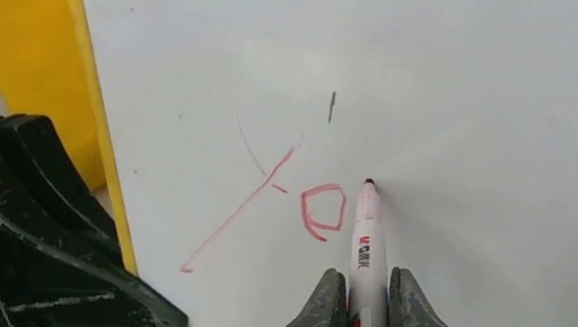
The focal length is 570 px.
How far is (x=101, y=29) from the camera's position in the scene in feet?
0.747

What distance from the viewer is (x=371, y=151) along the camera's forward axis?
0.653 feet

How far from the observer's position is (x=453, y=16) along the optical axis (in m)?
0.168

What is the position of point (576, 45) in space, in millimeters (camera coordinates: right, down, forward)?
(83, -35, 155)

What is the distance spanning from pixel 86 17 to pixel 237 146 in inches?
2.84

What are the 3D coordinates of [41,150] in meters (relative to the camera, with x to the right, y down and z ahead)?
(-0.114, -0.005, 0.291)

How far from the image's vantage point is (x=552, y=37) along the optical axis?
157 millimetres

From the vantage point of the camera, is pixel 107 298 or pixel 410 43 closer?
pixel 410 43

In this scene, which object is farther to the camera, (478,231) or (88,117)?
(88,117)

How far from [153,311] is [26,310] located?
0.188ft

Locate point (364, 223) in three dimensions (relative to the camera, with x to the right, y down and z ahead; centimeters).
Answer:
(2.3, 1.8, 16.9)

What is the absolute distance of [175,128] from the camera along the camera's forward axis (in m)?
0.231

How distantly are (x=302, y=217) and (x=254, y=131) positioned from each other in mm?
37

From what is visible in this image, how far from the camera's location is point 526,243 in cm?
18.6

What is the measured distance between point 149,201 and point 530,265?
15.7cm

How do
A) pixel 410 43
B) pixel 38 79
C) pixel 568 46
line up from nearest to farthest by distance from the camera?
pixel 568 46 → pixel 410 43 → pixel 38 79

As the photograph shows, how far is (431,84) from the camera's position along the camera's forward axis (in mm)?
180

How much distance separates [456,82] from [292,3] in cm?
5.9

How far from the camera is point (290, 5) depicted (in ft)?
0.625

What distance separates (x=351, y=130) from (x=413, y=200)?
0.033 metres

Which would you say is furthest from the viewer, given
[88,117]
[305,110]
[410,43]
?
[88,117]

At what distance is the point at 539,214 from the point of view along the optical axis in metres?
0.180

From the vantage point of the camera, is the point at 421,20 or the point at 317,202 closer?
the point at 421,20
